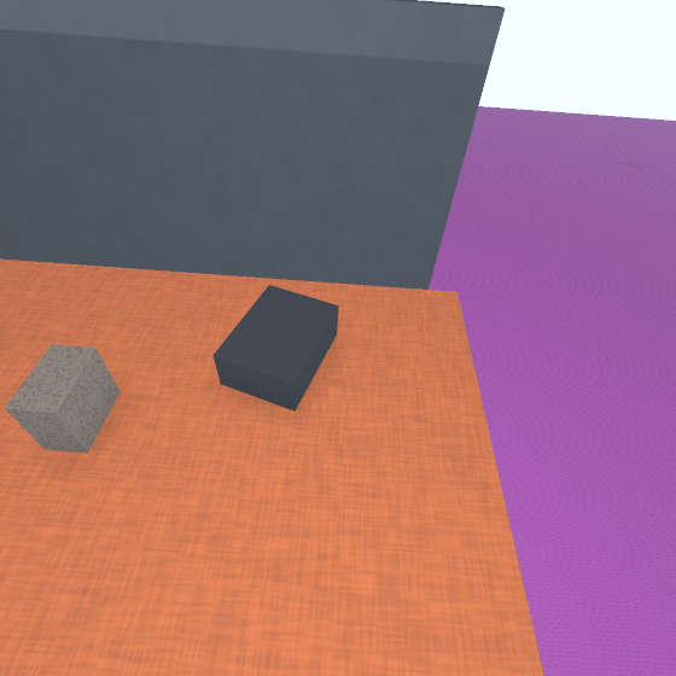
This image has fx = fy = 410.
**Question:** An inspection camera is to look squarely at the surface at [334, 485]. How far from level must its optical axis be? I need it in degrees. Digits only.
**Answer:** 90

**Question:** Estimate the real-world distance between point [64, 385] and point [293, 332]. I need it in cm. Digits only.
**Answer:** 27.3

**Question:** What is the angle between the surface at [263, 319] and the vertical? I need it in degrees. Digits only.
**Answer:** 90

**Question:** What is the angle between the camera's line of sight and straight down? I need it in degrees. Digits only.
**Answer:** 43

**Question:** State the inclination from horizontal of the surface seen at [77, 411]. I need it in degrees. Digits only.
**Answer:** 90

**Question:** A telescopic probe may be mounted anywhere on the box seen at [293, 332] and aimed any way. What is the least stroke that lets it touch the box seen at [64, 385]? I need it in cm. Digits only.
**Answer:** 13.3

